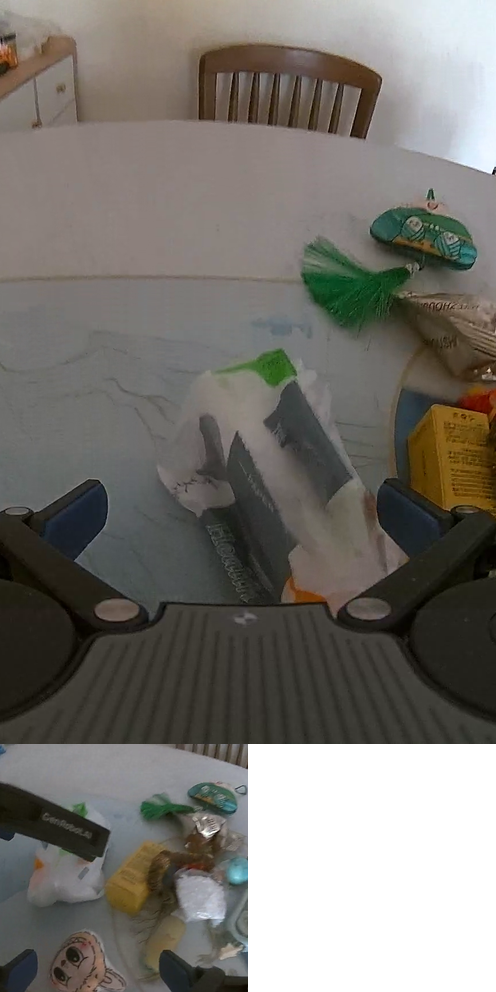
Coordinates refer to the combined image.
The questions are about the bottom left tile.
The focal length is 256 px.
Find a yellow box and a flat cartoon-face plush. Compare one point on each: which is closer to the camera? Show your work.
Yellow box: at (133, 880), depth: about 22.1 cm
Flat cartoon-face plush: at (85, 978), depth: about 16.9 cm
Comparison: 16.9 < 22.1
Answer: flat cartoon-face plush
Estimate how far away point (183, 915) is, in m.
0.218
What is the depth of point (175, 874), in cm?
22.7
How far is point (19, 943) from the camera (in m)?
0.222
